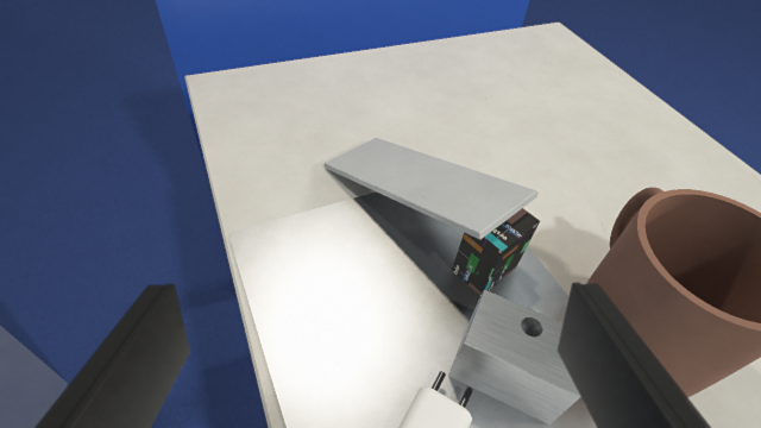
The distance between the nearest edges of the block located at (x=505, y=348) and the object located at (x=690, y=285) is 19 mm.
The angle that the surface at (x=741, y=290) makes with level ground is 89°.
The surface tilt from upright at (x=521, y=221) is 90°.
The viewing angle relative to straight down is 41°.
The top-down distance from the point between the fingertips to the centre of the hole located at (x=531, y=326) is 132 mm.
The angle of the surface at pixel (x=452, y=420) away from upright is 89°.
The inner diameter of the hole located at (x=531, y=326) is 13 mm.
